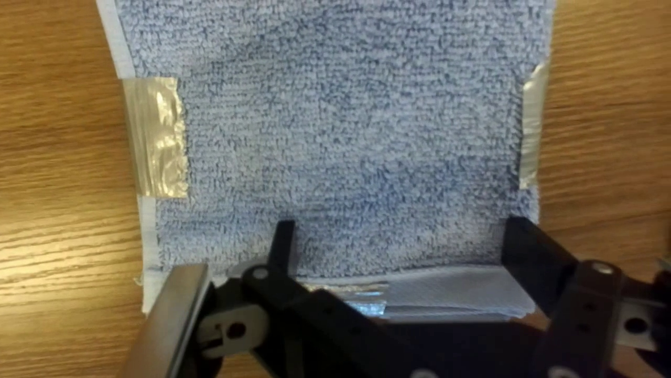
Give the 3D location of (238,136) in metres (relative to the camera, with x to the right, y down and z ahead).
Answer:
(-0.041, -0.023, 0.163)

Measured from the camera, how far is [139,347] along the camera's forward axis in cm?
8.6

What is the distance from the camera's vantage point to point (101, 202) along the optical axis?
17.3 centimetres

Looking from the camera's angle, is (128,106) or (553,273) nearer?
(553,273)

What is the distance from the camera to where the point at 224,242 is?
17.0 cm

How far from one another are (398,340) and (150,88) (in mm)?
141

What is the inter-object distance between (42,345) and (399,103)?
0.208 metres

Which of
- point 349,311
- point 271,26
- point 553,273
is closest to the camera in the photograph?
point 349,311

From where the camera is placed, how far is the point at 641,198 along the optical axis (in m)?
0.166

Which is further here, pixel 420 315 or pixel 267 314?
pixel 420 315

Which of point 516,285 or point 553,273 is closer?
point 553,273

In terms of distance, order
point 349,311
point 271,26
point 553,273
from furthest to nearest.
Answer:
point 271,26 > point 553,273 > point 349,311

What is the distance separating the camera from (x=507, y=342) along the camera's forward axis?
9.0cm

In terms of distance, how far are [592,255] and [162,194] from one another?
192mm

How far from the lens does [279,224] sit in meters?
0.152

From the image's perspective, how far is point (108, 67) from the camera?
0.527ft

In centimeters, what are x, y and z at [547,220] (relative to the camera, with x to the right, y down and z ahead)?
(9.3, 1.3, 16.9)

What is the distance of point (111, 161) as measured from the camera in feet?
0.554

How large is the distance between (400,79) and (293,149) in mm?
53

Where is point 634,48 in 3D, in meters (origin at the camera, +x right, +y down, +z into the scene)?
(0.118, -0.056, 0.153)

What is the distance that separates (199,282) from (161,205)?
73mm

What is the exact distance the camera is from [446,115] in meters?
0.160

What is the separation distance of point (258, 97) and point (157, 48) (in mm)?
45
